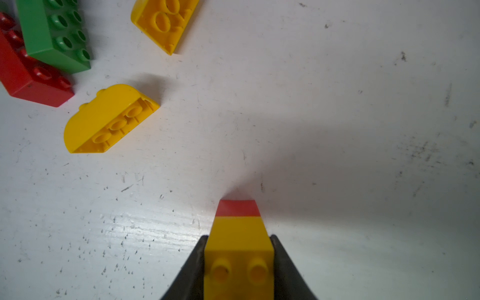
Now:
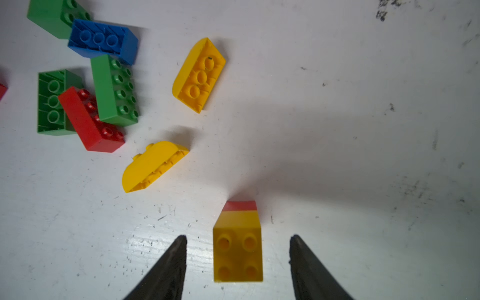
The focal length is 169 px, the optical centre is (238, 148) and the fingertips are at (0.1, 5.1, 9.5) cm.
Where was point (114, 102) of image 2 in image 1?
[47, 30]
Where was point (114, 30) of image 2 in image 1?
out of view
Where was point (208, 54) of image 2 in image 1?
out of view
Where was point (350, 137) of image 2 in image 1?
[356, 91]
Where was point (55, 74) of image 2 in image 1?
out of view
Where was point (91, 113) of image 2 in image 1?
[16, 47]
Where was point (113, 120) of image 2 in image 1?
[50, 58]
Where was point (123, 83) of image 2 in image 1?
[63, 9]
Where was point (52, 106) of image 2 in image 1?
out of view
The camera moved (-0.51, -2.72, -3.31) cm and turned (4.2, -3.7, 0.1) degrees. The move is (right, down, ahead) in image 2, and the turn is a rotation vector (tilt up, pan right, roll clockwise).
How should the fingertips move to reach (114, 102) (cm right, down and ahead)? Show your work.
In image 1: (47, 30)
Lens distortion: small
With the camera's turn undone = (47, 30) rotated by (-4.2, 3.7, -0.1) degrees = (78, 55)
Shift in y = 55 - 102 = -47 px
Pixels from centre = 55 - 148 = -93 px
Depth = (focal length * move down - pixels from centre * move ahead) / shift = (169 * (-2.72) - (-93) * (-3.31)) / (-47) = (-459.68 - 307.83) / (-47) = -767.51 / (-47) = 16.3 cm
Right of the camera: about -12.1 cm
Down from the camera: about -4.1 cm
From the fingertips = (right, down, depth) - fingertips = (-12.1, -4.1, 16.3) - (0.1, 5.1, 9.5) = (-12.2, -9.2, 6.8) cm
Would closing now pinch that exact spot? no
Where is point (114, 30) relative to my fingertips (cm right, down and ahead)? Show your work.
In image 1: out of view, so can't triangulate
Depth by eye: about 19.0 cm
Right of the camera: about -14.1 cm
Down from the camera: about -12.4 cm
From the fingertips = (right, down, depth) - fingertips = (-14.1, -12.4, 19.0) - (0.1, 5.1, 9.5) = (-14.2, -17.5, 9.5) cm
Would closing now pinch that exact spot? no
